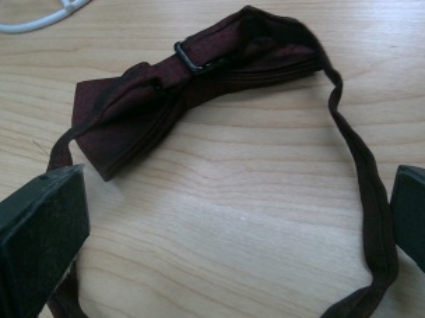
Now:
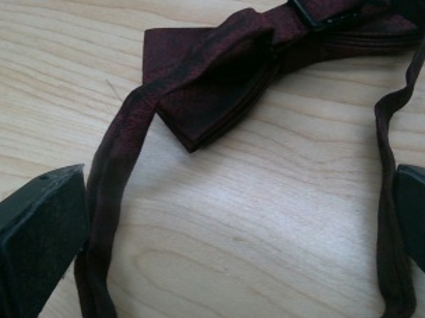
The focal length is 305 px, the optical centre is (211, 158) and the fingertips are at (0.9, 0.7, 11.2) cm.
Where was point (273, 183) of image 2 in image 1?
[178, 202]
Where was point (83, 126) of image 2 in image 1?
[33, 170]
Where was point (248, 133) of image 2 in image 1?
[160, 161]
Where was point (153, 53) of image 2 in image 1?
[82, 101]
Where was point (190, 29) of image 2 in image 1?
[111, 80]
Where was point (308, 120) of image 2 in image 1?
[209, 145]
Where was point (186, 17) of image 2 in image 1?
[120, 68]
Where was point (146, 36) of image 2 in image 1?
[77, 88]
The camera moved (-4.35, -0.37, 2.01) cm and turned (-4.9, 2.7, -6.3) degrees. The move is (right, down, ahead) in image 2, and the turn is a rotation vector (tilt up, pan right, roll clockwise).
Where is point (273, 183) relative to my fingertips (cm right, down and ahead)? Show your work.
Same point in image 1: (178, 202)
Lens distortion: small
Corrected for the turn = (178, 202) rotated by (4.9, -2.7, 6.3) degrees = (161, 171)
Shift in x = 161 - 273 = -112 px
Pixels from centre = 161 - 211 = -50 px
Depth = (focal length * move right - pixels from centre * move ahead) / shift = (305 * (-4.35) - (-50) * 2.01) / (-112) = (-1326.75 - (-100.5)) / (-112) = -1226.25 / (-112) = 10.9 cm
Right of the camera = (x - centre x) * depth / focal length = (273 - 211) * 10.9 / 305 = 2.2 cm
Down from the camera = (y - centre y) * depth / focal length = (183 - 158) * 10.9 / 305 = 0.9 cm
From the fingertips = (right, down, depth) - fingertips = (2.2, 0.9, 10.9) - (0.9, 0.7, 11.2) = (1.3, 0.2, -0.3) cm
If I closed now, would that point be between the fingertips? yes
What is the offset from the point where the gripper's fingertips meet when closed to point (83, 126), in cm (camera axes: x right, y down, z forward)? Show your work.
Same point in image 1: (33, 170)
Lens distortion: small
Corrected for the turn = (33, 170) rotated by (4.9, -2.7, 6.3) degrees = (14, 123)
Shift in x = 14 - 83 = -69 px
Pixels from centre = 14 - 211 = -197 px
Depth = (focal length * move right - pixels from centre * move ahead) / shift = (305 * (-4.35) - (-197) * 2.01) / (-69) = (-1326.75 - (-395.97)) / (-69) = -930.78 / (-69) = 13.5 cm
Right of the camera = (x - centre x) * depth / focal length = (83 - 211) * 13.5 / 305 = -5.7 cm
Down from the camera = (y - centre y) * depth / focal length = (126 - 158) * 13.5 / 305 = -1.4 cm
From the fingertips = (right, down, depth) - fingertips = (-5.7, -1.4, 13.5) - (0.9, 0.7, 11.2) = (-6.6, -2.1, 2.3) cm
If I closed now, would that point be between the fingertips? no
